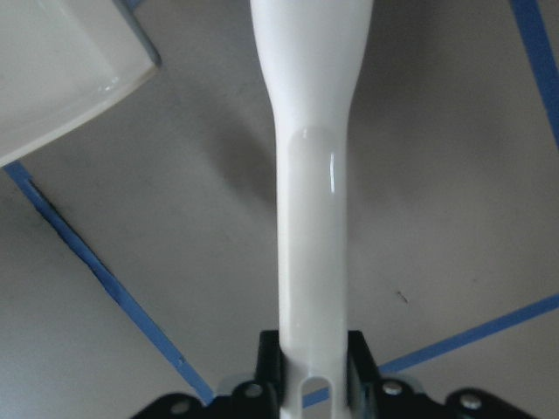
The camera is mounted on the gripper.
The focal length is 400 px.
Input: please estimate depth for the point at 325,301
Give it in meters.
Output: about 0.136 meters
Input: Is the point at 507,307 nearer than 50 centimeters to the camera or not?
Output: yep
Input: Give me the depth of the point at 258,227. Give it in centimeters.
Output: about 20.7 centimeters
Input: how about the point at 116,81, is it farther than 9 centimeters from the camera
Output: yep
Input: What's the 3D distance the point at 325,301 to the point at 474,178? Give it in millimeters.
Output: about 108 millimeters
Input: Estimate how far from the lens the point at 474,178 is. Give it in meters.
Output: about 0.195 meters
